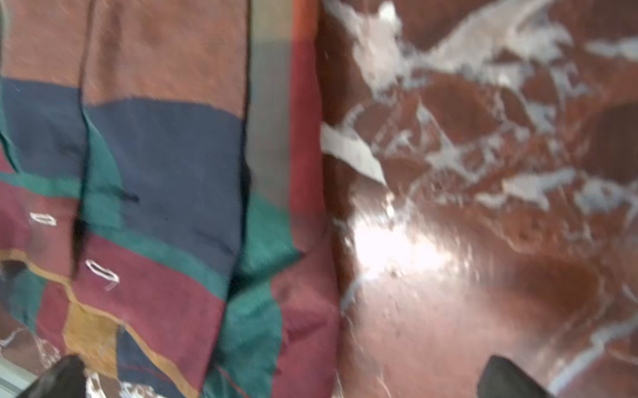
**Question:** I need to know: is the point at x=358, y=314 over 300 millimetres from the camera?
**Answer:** No

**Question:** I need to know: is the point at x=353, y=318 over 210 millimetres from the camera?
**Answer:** No

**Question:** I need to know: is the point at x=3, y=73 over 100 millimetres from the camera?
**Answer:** Yes

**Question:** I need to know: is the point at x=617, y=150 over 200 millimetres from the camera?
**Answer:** No

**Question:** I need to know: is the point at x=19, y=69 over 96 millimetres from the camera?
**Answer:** Yes

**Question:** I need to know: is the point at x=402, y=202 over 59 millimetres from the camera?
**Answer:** Yes

